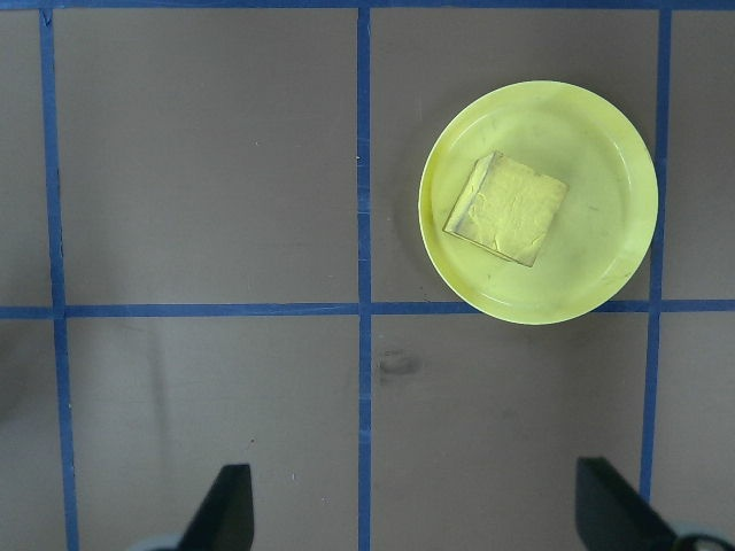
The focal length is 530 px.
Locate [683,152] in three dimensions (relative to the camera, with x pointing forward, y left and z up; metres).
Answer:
(0.423, -0.249, 0.098)

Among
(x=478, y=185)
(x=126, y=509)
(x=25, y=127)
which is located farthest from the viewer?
(x=126, y=509)

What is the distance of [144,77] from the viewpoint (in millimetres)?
407

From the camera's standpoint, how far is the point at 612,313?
17.11 inches

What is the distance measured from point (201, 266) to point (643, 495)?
1.365 ft

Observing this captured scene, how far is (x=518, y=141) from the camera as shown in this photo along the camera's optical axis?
0.416 meters

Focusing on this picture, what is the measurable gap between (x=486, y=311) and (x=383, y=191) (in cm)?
12.4

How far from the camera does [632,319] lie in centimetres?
43.5

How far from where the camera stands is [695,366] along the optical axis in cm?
44.1

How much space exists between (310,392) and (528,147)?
0.262 metres

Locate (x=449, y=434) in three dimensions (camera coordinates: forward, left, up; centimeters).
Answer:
(44.1, -6.4, -13.3)

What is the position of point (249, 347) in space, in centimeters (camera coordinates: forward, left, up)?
(43.0, 9.9, -5.9)

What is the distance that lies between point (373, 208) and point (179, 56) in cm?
18.8

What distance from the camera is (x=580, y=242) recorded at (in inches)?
16.73

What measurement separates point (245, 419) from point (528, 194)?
283 millimetres

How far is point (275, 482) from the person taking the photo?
0.441 m

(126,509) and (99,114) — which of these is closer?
(99,114)

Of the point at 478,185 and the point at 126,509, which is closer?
the point at 478,185

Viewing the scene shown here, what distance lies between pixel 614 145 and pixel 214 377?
0.367 meters

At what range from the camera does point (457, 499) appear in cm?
44.7

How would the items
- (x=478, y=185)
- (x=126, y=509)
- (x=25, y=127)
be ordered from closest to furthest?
(x=478, y=185)
(x=25, y=127)
(x=126, y=509)

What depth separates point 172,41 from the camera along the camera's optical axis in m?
0.405
